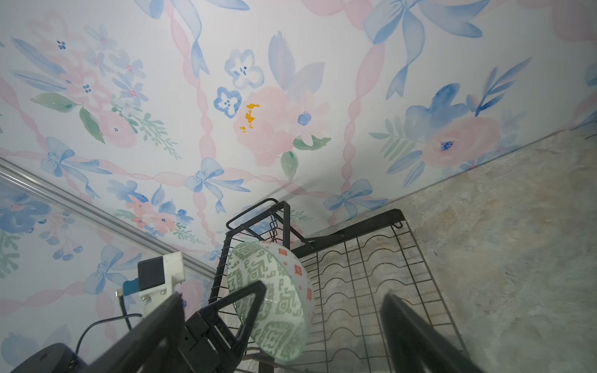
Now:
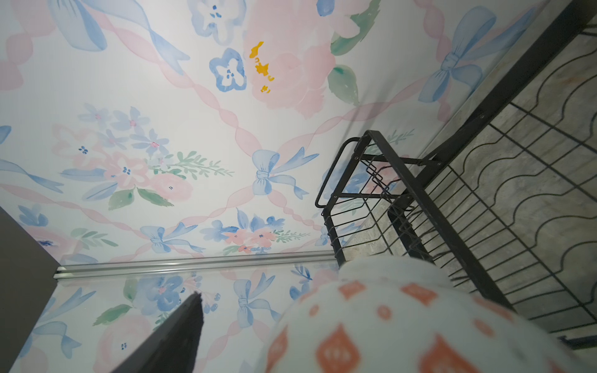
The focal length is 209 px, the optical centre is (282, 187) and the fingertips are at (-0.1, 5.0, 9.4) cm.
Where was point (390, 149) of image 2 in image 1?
[288, 220]
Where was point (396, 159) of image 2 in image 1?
[288, 228]
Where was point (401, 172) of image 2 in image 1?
[285, 238]
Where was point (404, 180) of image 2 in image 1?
[284, 244]
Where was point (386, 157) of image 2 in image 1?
[284, 223]
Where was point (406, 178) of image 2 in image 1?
[285, 244]
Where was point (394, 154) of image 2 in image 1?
[289, 225]
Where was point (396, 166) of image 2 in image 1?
[284, 233]
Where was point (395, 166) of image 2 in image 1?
[284, 232]
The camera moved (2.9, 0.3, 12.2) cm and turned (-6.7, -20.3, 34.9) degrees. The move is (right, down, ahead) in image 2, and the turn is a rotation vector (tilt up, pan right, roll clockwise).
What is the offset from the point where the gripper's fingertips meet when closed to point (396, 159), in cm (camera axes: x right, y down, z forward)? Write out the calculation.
In image 1: (288, 228)
Lens distortion: small, but non-square pixels can throw off triangulation
Depth by eye ≈ 27.2 cm
Right of the camera ≈ 15.0 cm
Down from the camera ≈ -3.4 cm
Offset = (right, down, depth) − fingertips = (15.0, -3.4, 27.2) − (-0.1, 5.0, 9.4) = (15.1, -8.4, 17.8) cm
Is that point where the fingertips would close? no
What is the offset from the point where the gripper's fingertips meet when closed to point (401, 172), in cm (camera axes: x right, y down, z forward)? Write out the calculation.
In image 1: (285, 238)
Lens distortion: small, but non-square pixels can throw off triangulation
Depth by eye ≈ 25.6 cm
Right of the camera ≈ 14.7 cm
Down from the camera ≈ -1.7 cm
Offset = (right, down, depth) − fingertips = (14.7, -1.7, 25.6) − (-0.1, 5.0, 9.4) = (14.8, -6.7, 16.2) cm
Is that point where the fingertips would close? no
